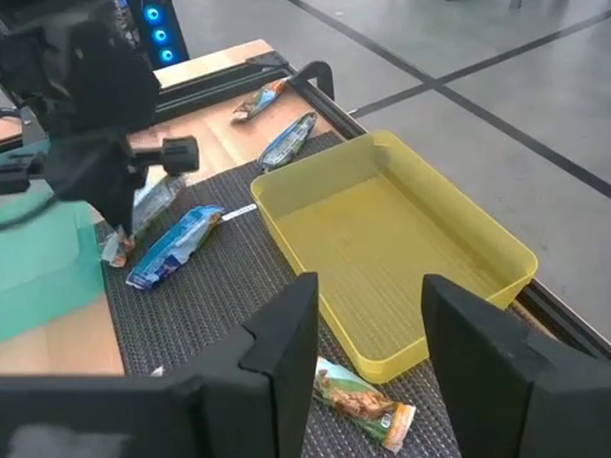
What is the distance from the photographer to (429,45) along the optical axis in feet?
8.573

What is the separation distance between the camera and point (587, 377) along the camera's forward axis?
0.055 metres

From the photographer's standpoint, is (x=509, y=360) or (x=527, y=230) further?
(x=527, y=230)

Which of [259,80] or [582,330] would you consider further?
[259,80]

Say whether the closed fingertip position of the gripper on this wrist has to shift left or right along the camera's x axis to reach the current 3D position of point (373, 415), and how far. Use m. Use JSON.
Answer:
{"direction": "right", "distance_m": 0.037}

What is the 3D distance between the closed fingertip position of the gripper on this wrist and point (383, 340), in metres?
0.298

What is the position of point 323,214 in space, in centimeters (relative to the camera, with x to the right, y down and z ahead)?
(2.3, -1.8, 50.7)

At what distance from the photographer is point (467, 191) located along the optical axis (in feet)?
5.473

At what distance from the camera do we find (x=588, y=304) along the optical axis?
1.255 metres

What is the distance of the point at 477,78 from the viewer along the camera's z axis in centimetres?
226.7

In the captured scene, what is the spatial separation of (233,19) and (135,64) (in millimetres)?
3333

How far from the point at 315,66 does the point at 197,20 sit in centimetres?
306.9

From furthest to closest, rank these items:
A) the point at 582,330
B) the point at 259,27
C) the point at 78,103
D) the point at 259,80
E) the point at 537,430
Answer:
the point at 259,27 → the point at 259,80 → the point at 582,330 → the point at 78,103 → the point at 537,430

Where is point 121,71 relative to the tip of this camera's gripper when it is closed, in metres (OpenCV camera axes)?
(-0.156, -0.137, 0.209)

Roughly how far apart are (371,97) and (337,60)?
0.506 meters

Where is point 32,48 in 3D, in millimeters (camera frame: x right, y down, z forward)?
(-207, -137, 322)

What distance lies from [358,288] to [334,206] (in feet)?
0.404

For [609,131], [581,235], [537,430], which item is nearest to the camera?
[537,430]

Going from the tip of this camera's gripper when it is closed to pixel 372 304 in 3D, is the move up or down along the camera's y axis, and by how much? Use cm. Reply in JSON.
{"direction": "down", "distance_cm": 5.9}

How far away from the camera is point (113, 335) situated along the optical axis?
0.430m

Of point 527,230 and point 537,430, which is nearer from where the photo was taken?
point 537,430

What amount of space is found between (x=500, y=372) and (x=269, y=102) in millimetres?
674

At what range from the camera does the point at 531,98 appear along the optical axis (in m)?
2.069

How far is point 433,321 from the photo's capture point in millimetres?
93

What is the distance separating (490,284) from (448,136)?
66.51 inches

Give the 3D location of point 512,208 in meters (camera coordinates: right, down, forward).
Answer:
(0.822, -0.084, 1.577)

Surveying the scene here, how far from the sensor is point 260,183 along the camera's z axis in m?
0.469
